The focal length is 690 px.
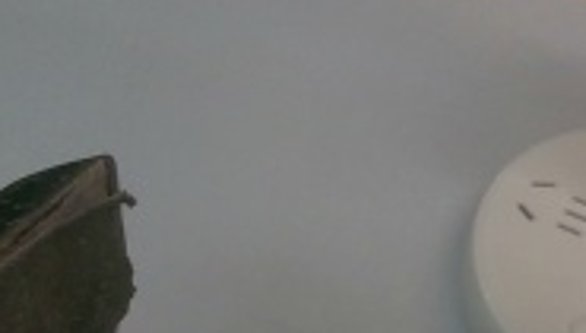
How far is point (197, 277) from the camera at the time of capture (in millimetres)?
247

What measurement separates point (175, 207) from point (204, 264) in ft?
0.10

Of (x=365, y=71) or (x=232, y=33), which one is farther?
(x=232, y=33)

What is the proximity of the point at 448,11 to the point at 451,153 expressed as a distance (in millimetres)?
101

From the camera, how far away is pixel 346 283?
0.24m

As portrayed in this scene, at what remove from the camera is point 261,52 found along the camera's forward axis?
333mm

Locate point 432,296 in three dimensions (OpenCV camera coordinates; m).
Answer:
(0.047, 0.044, 0.228)

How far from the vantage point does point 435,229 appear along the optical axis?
0.25m

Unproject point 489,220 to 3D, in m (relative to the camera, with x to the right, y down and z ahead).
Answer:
(0.062, 0.017, 0.211)

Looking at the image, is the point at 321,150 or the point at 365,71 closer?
the point at 321,150

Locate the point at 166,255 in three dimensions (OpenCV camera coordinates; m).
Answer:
(-0.044, 0.032, 0.255)

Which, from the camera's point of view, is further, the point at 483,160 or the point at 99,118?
the point at 99,118

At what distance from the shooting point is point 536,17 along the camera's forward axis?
0.33 meters

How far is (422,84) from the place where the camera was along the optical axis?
304 mm

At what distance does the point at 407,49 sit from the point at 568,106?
0.265 ft

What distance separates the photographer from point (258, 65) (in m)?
0.33

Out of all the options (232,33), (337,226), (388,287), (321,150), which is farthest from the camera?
(232,33)

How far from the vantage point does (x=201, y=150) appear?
290 millimetres

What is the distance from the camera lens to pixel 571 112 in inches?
11.02

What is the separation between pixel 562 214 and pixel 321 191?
0.308 feet

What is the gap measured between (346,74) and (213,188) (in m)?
0.08

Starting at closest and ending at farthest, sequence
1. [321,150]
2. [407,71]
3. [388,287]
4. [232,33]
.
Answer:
[388,287] < [321,150] < [407,71] < [232,33]

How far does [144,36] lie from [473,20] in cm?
16.4
